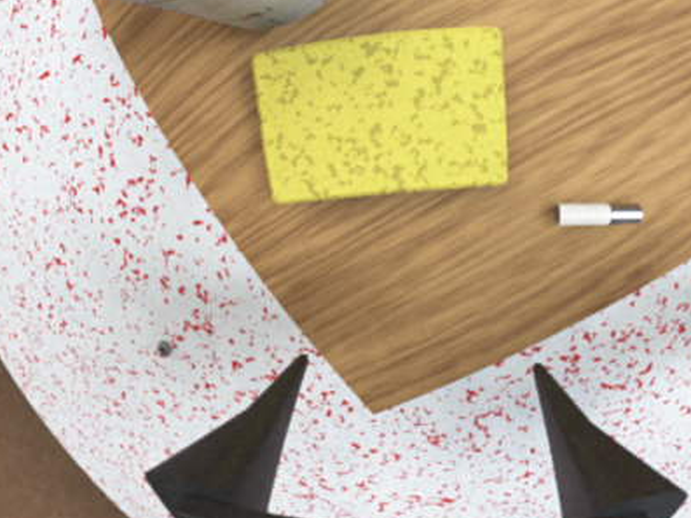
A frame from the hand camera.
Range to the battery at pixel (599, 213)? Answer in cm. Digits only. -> 16.1
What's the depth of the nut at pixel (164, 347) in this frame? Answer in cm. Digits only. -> 24.8
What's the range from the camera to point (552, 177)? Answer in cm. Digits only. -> 16.9
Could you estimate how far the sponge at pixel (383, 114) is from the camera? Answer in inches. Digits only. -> 5.8
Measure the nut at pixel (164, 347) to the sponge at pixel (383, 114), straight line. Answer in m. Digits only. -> 0.199
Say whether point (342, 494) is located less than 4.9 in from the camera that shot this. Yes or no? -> No
